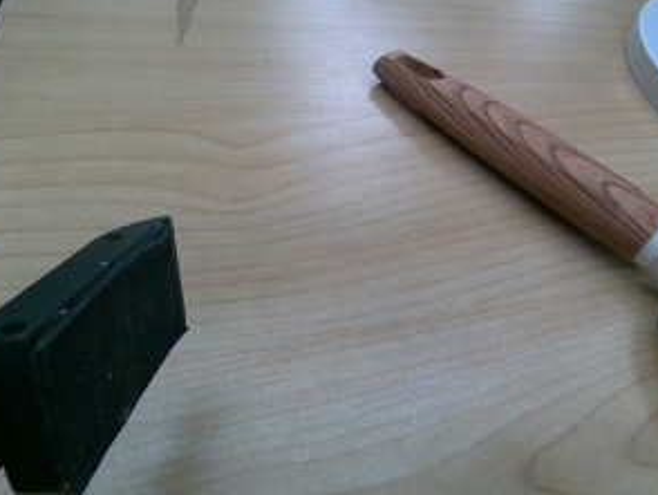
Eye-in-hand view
Q: What's the minimum gripper opening that fits around the reddish wooden handle @ <583, 191>? In meters, please. Leave out the unit.
A: 0.020
Q: Give me the range from the camera to the reddish wooden handle @ <583, 191>. In meters, please. Leave out the unit.
A: 0.149
